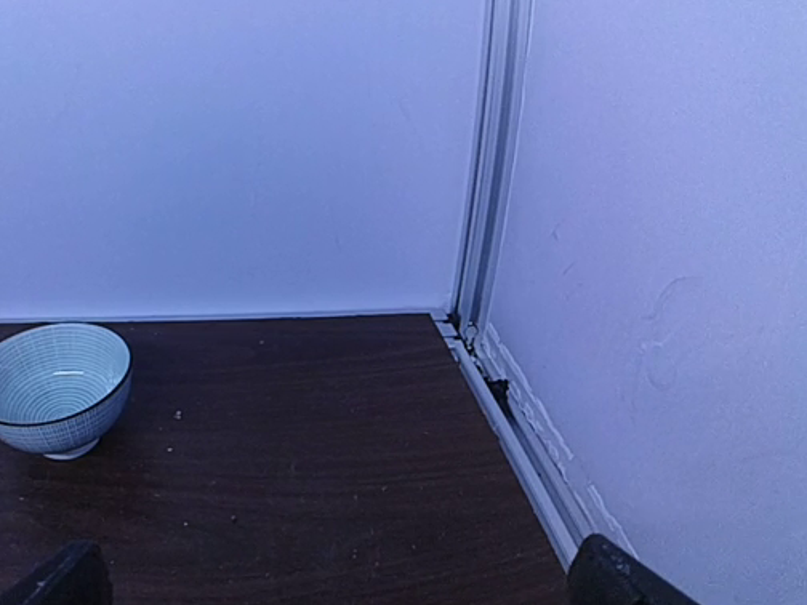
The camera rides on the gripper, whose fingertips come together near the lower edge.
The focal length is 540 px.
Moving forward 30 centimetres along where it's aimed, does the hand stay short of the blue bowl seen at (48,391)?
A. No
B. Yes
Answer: A
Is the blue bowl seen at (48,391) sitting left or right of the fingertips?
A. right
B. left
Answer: B
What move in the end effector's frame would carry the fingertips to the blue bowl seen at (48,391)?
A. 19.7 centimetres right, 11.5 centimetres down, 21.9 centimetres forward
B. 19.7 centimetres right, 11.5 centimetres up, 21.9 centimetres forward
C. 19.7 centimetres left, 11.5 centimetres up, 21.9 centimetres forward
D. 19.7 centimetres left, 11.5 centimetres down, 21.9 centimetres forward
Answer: D
